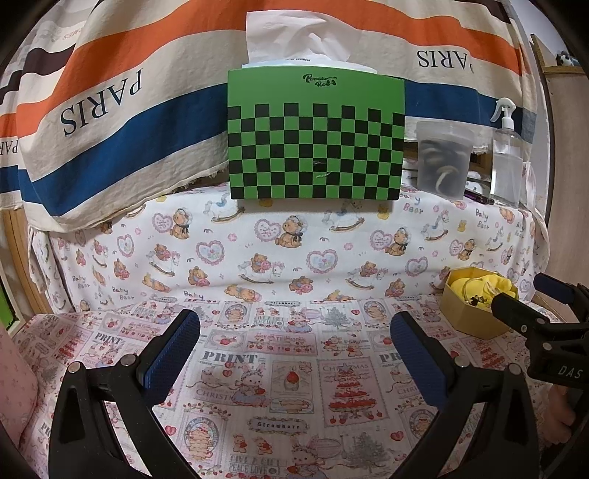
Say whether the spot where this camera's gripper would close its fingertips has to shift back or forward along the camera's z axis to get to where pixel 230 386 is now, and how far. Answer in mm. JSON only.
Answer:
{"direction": "forward", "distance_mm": 30}

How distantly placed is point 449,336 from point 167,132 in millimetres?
400

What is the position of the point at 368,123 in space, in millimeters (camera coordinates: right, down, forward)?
(70, -114, 180)

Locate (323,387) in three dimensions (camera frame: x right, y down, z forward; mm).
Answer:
(26, 121, 165)

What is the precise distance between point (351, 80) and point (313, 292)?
245 millimetres

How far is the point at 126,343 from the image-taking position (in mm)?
192

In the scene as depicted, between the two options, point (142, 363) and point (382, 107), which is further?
point (382, 107)

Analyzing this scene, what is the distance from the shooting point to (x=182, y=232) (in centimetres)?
24.2

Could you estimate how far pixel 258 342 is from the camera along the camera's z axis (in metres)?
0.213

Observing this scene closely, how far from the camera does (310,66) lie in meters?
0.155

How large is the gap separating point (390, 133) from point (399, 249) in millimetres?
137

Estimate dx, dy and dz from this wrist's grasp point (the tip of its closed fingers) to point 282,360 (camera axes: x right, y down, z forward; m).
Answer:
(-0.010, 0.072, 0.061)

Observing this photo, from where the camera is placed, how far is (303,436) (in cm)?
12.1

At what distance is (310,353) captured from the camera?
0.665ft

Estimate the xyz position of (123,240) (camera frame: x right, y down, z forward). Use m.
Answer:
(-0.229, -0.007, 0.241)

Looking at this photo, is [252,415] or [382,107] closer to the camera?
[252,415]

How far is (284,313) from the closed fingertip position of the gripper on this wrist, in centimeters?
13.9

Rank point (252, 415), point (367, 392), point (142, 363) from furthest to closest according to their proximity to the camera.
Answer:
point (367, 392) > point (252, 415) > point (142, 363)

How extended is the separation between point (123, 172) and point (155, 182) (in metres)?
0.045

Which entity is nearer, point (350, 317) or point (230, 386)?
point (230, 386)

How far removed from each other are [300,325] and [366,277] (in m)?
0.102

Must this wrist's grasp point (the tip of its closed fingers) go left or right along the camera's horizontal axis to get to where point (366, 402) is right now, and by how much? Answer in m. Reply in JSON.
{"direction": "right", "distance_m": 0.061}

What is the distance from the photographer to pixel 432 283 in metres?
0.280

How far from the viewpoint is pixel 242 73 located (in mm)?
157

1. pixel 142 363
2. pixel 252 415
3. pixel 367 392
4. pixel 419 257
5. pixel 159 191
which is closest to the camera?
pixel 142 363

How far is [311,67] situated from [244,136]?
0.090m

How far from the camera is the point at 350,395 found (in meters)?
0.155
